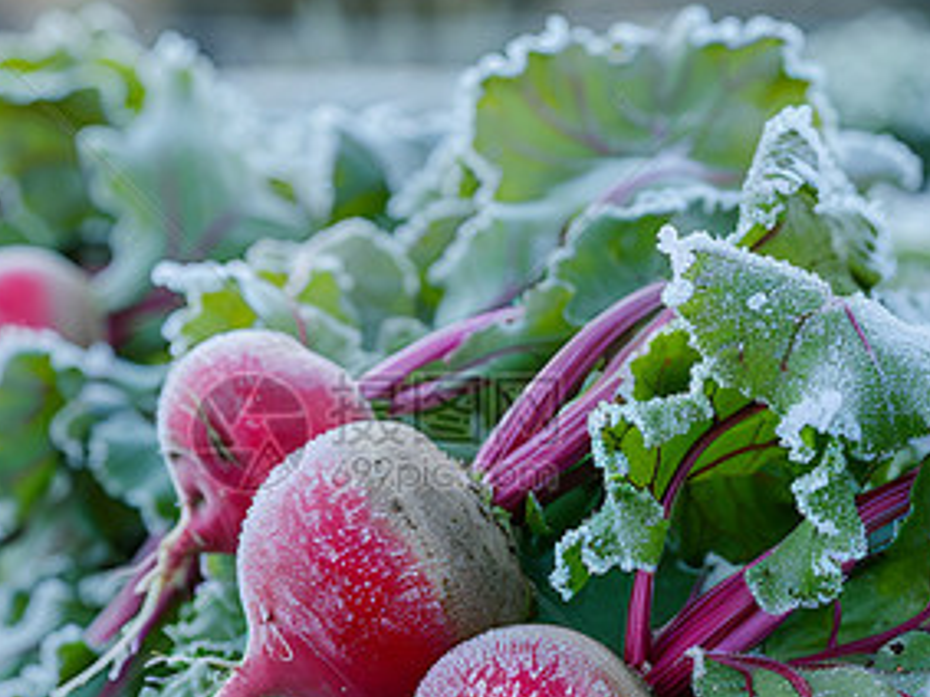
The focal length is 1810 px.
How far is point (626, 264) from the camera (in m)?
0.31
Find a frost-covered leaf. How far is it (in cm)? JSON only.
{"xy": [862, 412], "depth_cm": 23.7}
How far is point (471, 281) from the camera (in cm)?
33.2
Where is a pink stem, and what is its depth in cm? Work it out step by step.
Position in the image: (741, 609)
Endpoints: (645, 678), (915, 478)
Size in pixels = sqrt((915 - 645)**2 + (678 - 478)**2) = 336 px
Actual size ~ 4.9 cm
Depth = focal length * actual size / size in pixels = 1810 * 4.9 / 336 = 26.4 cm
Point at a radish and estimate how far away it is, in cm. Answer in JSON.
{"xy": [340, 600], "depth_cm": 25.8}
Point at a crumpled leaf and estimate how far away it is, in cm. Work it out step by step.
Position in the image: (599, 146)
Endpoints: (415, 241), (796, 41)
Size in pixels = sqrt((796 - 415)**2 + (241 - 41)**2) = 430 px
Actual size ~ 7.9 cm
Depth = focal length * actual size / size in pixels = 1810 * 7.9 / 430 = 33.3 cm
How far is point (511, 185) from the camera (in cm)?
33.8
